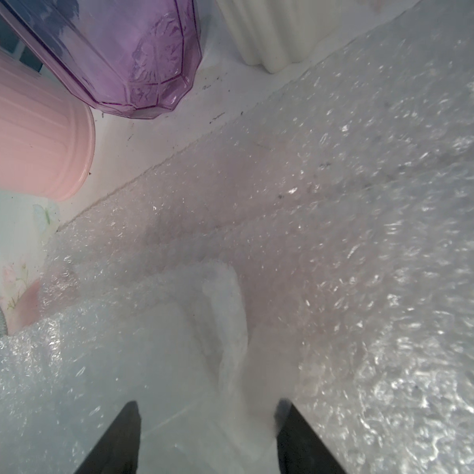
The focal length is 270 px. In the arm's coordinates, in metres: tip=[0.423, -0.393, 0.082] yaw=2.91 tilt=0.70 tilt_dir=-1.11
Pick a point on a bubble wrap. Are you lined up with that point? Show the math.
Bubble wrap: pixel (391, 201)
Where the gripper would land if it went straight down: (258, 352)
Error right in the image ≈ 0.062 m
Error up in the image ≈ 0.071 m
Image right, in the arm's axes = (cos(yaw), sin(yaw)) = (cos(2.91), sin(2.91)) = (-0.973, 0.230)
Image up, in the arm's axes = (-sin(yaw), cos(yaw)) = (-0.230, -0.973)
Move = error right · image right + error up · image up = 0.062 · (-0.973, 0.230) + 0.071 · (-0.230, -0.973) = (-0.077, -0.055) m
New position = tip + move = (0.423, -0.393) + (-0.077, -0.055) = (0.346, -0.448) m
Length of the move = √((-0.077)² + (-0.055)²) = 0.095 m
Lined up (within 0.02 m)? 0.095 ≥ 0.02, so no
